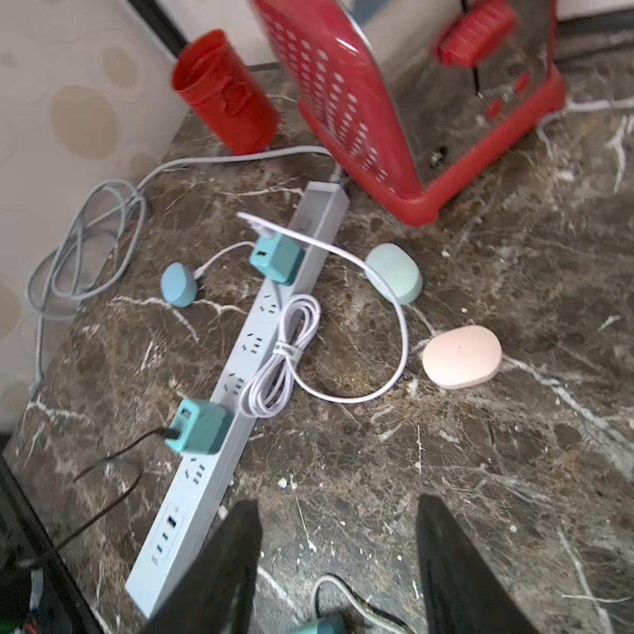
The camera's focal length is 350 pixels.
In a list sorted by decreasing x-coordinate, would an object exactly at the image centre come before or after the teal adapter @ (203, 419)?
a) before b) after
Answer: a
Is the teal adapter neither left of the centre nor in the exact middle of the photo?
a) yes b) no
Answer: b
Which gripper side, right or left, should face the grey power strip for a sideways push, as the camera sees it?
a) left b) right
Answer: a
